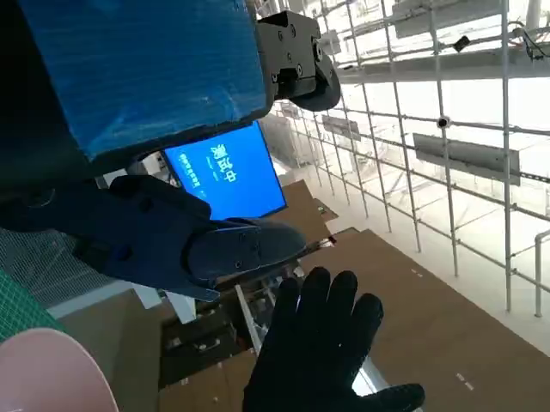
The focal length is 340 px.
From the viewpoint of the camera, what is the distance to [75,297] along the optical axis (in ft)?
3.965

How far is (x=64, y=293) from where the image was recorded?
1209 mm

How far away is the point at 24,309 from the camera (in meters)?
0.407

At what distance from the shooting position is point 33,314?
420 millimetres

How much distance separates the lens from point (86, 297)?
1.219m
